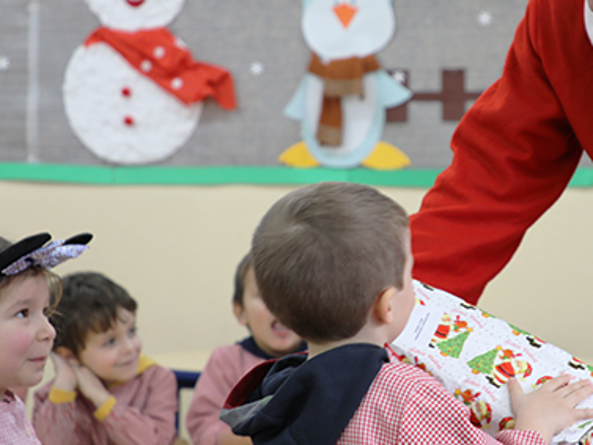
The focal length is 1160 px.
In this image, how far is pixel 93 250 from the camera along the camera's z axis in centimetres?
393

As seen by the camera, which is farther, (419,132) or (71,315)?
(419,132)

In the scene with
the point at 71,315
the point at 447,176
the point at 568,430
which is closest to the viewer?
the point at 568,430

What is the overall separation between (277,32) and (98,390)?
61.8 inches

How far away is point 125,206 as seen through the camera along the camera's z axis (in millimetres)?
3878

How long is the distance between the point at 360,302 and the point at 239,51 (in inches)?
103

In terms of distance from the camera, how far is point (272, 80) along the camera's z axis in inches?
148

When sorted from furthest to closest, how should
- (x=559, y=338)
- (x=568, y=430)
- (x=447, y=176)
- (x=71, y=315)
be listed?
(x=559, y=338) → (x=71, y=315) → (x=447, y=176) → (x=568, y=430)

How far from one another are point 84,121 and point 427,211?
2.44 meters

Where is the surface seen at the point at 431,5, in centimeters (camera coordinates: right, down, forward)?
(43, -69, 365)

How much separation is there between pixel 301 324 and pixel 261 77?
2.58 m

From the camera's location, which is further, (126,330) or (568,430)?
(126,330)

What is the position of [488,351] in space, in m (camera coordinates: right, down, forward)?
(0.21, 0.14, 1.25)

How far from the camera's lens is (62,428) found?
2.58 meters

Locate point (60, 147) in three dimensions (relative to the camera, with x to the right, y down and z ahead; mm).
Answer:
(-771, -248, 3909)

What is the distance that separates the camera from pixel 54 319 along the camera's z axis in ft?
8.91

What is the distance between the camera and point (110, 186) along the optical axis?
3883 millimetres

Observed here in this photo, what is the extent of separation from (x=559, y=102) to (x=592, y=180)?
82.2 inches

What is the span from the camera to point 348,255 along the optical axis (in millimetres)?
1224

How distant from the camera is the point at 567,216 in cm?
363

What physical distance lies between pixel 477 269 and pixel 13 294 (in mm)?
673

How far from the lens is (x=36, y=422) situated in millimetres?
2617

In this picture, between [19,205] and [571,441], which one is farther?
[19,205]
